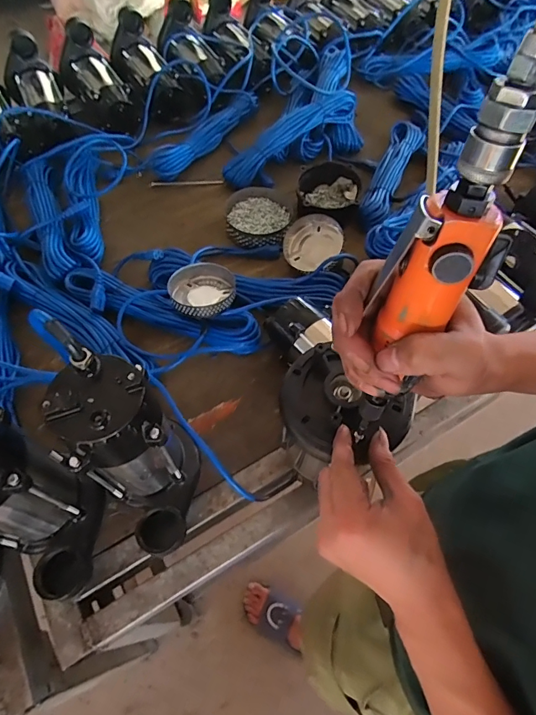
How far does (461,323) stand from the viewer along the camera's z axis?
0.795 ft

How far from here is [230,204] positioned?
0.85m

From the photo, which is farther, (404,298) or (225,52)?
(225,52)

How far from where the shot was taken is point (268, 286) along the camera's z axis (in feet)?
2.33

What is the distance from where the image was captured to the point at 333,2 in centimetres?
120.1

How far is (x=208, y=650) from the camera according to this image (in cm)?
113.7

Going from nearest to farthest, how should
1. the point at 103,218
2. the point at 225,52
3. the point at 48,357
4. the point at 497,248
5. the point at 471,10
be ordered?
the point at 497,248 → the point at 48,357 → the point at 103,218 → the point at 225,52 → the point at 471,10

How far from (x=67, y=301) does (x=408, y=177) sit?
2.521ft

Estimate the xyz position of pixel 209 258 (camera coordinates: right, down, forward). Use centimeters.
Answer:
(-10.9, -18.4, 76.7)

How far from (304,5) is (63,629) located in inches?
60.67

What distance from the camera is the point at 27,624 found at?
0.51 meters

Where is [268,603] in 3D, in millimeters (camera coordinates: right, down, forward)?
(0, 707, 1185)

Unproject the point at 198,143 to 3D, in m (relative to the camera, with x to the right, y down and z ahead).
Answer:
(-0.157, -0.487, 0.940)

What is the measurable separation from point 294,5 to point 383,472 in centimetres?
140.2

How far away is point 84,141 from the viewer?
2.864 ft

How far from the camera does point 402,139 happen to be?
0.95 meters

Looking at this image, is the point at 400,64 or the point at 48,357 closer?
the point at 48,357

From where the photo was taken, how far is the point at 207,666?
112.4cm

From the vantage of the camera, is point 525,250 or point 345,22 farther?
point 345,22

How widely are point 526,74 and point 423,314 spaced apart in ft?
0.36

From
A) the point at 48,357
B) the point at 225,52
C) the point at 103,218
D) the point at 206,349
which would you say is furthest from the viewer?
the point at 225,52

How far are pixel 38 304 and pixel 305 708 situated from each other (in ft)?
3.97

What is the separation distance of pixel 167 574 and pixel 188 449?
6.17 inches
